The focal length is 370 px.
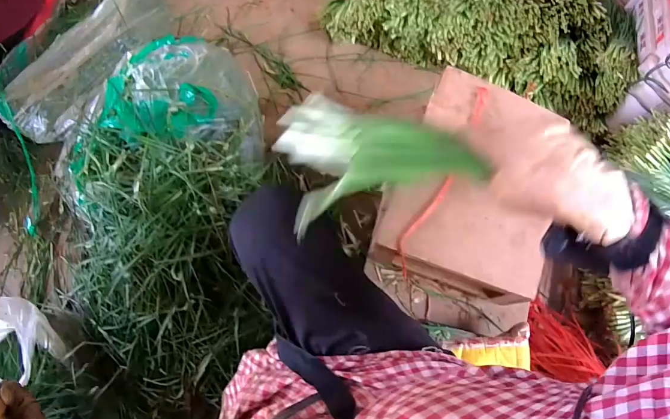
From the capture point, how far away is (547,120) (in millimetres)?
594

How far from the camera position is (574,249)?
0.807 feet

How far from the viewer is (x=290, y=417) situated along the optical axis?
1.067 feet

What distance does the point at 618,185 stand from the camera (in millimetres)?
203

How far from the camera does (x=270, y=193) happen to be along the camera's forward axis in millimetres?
394

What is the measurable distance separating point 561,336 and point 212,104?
0.879 metres

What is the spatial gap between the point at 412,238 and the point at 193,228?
38.5cm

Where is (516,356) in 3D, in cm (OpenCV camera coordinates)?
(27.3, 22.9, 49.3)

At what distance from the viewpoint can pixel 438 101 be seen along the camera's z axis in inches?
23.96

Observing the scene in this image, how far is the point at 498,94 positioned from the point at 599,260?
1.515ft

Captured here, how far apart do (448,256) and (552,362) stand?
0.397m

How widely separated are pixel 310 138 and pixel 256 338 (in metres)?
0.442

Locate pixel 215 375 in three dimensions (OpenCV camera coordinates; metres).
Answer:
(-0.244, 0.295, 0.629)

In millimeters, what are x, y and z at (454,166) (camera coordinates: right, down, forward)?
(93, -35, 282)

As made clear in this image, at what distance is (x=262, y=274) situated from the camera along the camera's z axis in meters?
0.404

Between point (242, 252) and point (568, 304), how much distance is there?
75.4cm

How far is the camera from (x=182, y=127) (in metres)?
0.641

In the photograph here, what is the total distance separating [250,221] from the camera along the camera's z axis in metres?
0.400
